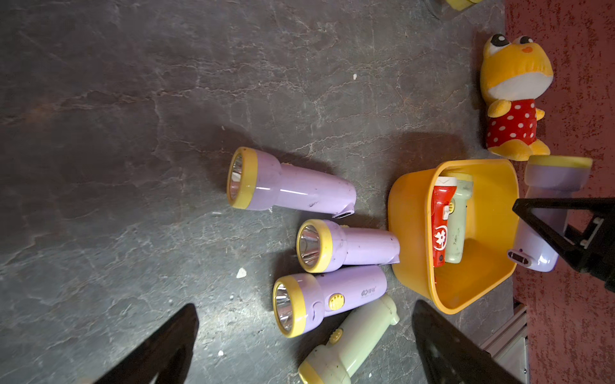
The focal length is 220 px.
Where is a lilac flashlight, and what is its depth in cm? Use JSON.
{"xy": [310, 298], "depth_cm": 18.0}
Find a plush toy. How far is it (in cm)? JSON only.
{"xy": [515, 71], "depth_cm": 35.1}
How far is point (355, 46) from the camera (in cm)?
26.2
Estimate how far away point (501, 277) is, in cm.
31.2
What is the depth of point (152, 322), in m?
0.161
